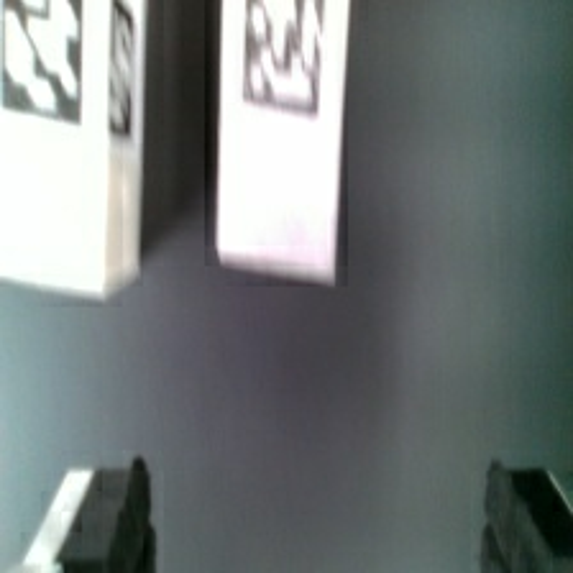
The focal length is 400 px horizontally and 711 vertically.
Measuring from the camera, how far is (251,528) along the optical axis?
0.147 metres

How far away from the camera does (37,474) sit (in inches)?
5.51

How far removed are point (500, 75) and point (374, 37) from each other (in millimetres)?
46

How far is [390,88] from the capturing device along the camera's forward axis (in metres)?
0.141

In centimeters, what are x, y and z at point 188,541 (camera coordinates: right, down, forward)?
(-3.7, 5.2, 14.5)

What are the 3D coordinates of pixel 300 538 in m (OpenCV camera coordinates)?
(0.004, 0.053, 0.149)

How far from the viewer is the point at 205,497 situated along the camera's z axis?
0.145 m

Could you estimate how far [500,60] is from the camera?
144mm

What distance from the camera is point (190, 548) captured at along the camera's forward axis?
0.146 metres

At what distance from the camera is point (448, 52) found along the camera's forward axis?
0.142 meters

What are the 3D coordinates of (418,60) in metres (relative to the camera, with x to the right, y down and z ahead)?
(0.045, -0.044, 0.141)

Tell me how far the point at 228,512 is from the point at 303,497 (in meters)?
0.027

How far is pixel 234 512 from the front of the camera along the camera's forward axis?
0.480ft

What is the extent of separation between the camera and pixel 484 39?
143 millimetres
